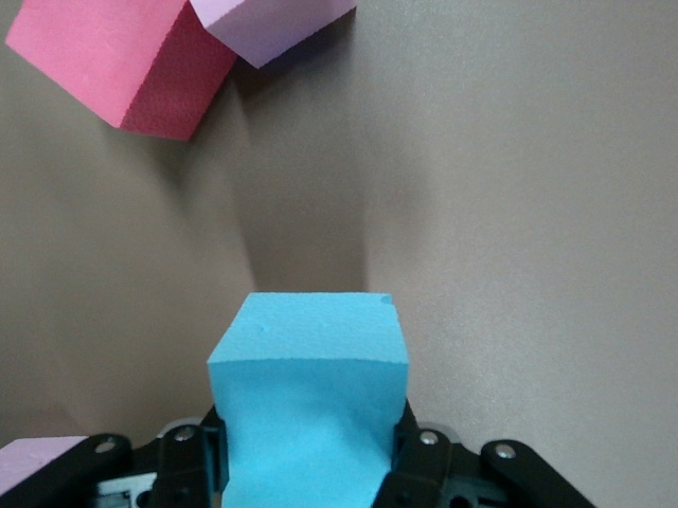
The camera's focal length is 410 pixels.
How far does point (620,158) lie from the point of view of this shot? Use cm. Answer in JSON. Answer: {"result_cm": 20.1}
What's the depth of point (363,345) in this frame? Use cm. Answer in JSON. Answer: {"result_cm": 12.9}
Depth to point (416,293), please. Use cm. Answer in JSON. Answer: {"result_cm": 22.7}
What's the distance to point (451,326) from the camera position? Use cm. Answer in JSON. Answer: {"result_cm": 22.8}
closest to cam between point (557,461) and point (367,378)? Answer in JSON. Answer: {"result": "point (367,378)"}
What's the z-distance of point (337,73) from the camera? Use cm. Answer in JSON. Answer: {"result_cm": 21.1}
